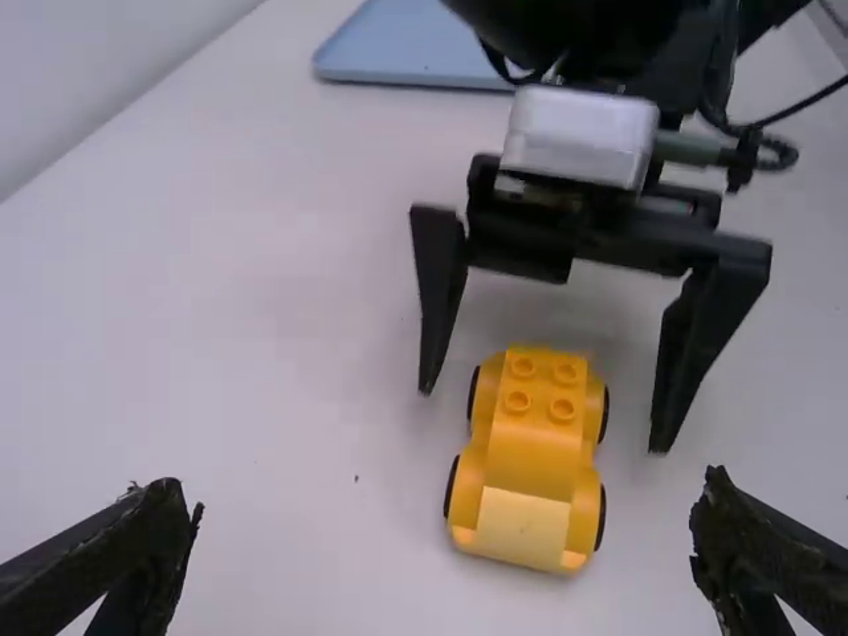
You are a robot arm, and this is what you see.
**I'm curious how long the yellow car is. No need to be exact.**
85 millimetres

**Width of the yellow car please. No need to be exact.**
50 millimetres

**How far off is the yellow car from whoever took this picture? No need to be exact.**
186 millimetres

